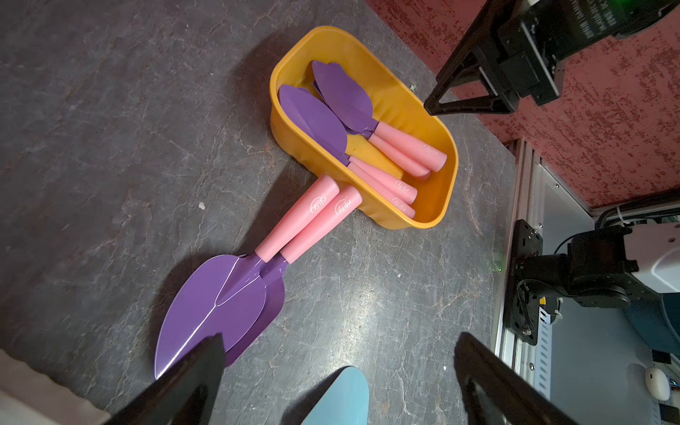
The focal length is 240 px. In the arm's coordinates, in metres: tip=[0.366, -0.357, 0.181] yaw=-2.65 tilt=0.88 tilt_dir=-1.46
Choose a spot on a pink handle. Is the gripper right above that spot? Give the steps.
Pink handle: at (324, 189)
Spot straight below the gripper: (271, 317)
Error right in the picture ≈ 0.036 m
Error up in the picture ≈ 0.114 m
Picture right, in the arm's axes = (cos(yaw), sin(yaw)) = (cos(-2.65), sin(-2.65)) = (-0.882, -0.472)
Picture up, in the arm's axes = (-sin(yaw), cos(yaw)) = (0.472, -0.882)
Move = error right * picture right + error up * picture up = 0.036 * (-0.882, -0.472) + 0.114 * (0.472, -0.882) = (0.022, -0.118) m
Target = tip + move = (0.366, -0.357) + (0.022, -0.118) = (0.388, -0.475) m
Distance to move = sqrt(0.022^2 + (-0.118)^2) = 0.120 m
Lined up (within 0.02 m)? 0.120 >= 0.02, so no
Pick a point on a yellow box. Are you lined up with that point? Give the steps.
Yellow box: at (329, 45)
Spot straight below the gripper: (271, 317)
Error right in the picture ≈ 0.040 m
Error up in the picture ≈ 0.302 m
Picture right, in the arm's axes = (cos(yaw), sin(yaw)) = (cos(-2.65), sin(-2.65)) = (-0.882, -0.472)
Picture up, in the arm's axes = (-sin(yaw), cos(yaw)) = (0.472, -0.882)
Move = error right * picture right + error up * picture up = 0.040 * (-0.882, -0.472) + 0.302 * (0.472, -0.882) = (0.107, -0.285) m
Target = tip + move = (0.366, -0.357) + (0.107, -0.285) = (0.473, -0.642) m
Distance to move = sqrt(0.107^2 + (-0.285)^2) = 0.304 m
Lined up (within 0.02 m)? 0.304 >= 0.02, so no
